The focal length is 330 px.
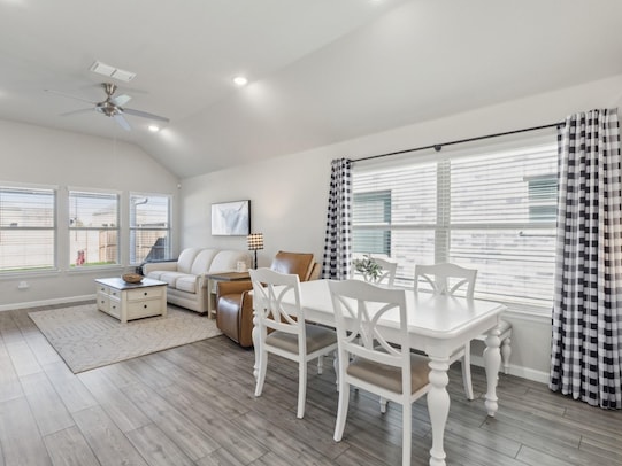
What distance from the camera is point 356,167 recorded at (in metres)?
4.17

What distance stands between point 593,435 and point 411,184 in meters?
2.52

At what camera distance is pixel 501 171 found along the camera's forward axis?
3168mm

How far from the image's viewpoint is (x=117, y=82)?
379 cm

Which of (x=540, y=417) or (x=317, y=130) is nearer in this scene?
(x=540, y=417)

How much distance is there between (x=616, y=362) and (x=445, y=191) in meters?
1.88

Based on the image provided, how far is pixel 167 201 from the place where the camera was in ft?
23.8

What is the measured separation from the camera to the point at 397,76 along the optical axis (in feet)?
10.5

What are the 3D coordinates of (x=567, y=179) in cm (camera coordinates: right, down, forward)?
(202, -42, 273)

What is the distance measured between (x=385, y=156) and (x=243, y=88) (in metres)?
1.94

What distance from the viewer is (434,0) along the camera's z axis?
251 cm

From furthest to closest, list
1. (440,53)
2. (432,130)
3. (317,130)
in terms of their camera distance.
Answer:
(317,130)
(432,130)
(440,53)

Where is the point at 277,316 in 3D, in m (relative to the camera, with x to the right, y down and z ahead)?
(-0.26, 0.63, 2.50)

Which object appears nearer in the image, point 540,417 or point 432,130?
point 540,417

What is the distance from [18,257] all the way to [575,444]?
7.28m

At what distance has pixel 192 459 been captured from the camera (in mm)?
1846

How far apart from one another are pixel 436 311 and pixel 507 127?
197cm

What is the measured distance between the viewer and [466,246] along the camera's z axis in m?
3.39

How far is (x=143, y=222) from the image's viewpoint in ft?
22.4

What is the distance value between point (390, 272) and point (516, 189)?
1.36m

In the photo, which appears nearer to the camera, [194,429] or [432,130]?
[194,429]

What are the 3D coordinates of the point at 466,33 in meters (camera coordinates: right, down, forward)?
(1.21, -1.56, 2.67)

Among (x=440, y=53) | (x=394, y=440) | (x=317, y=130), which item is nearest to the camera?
(x=394, y=440)
